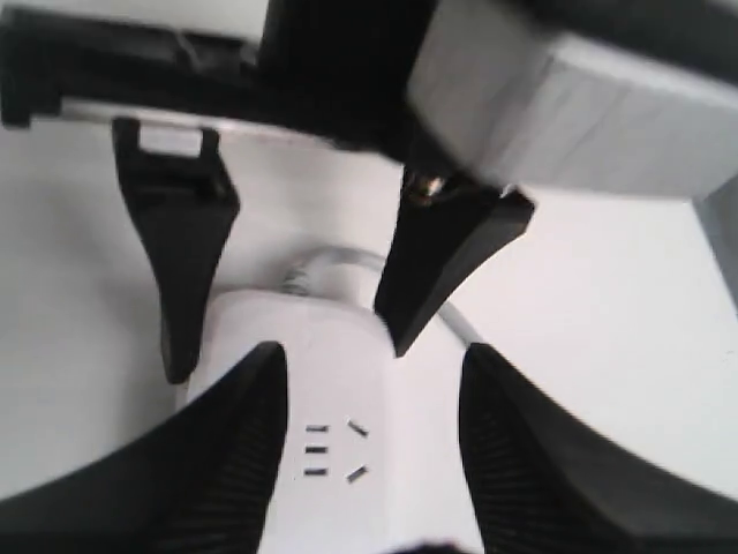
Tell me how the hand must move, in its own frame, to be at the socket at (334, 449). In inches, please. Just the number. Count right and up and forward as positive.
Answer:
-0.5, -2.0, +2.0
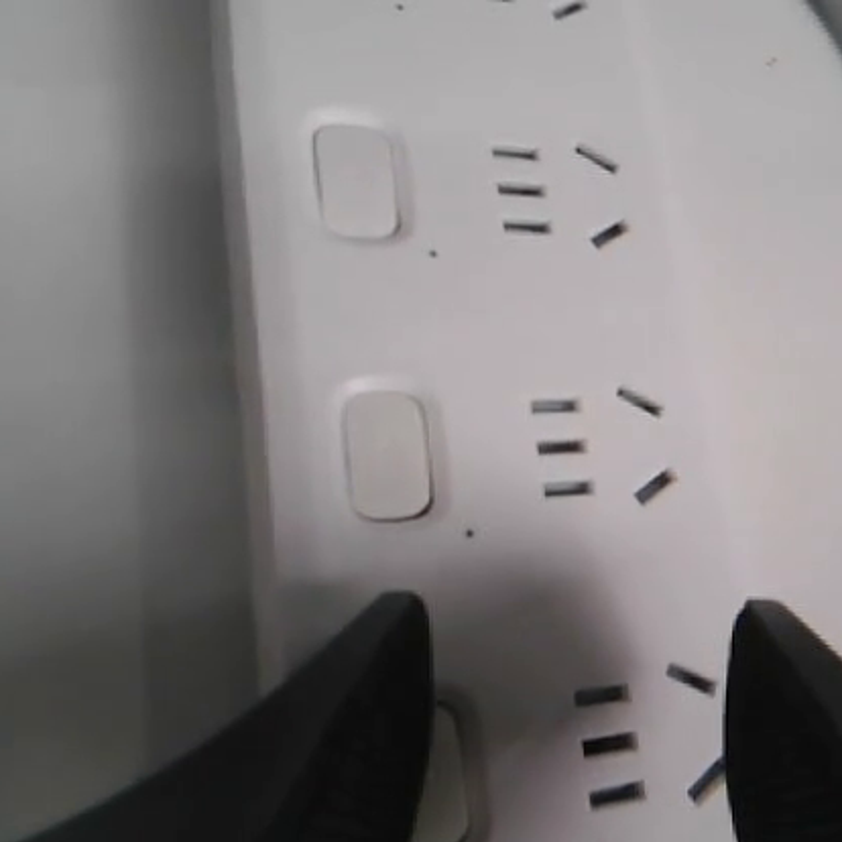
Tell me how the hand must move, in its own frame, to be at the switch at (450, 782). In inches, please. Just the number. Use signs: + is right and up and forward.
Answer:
-0.6, -0.3, -0.1
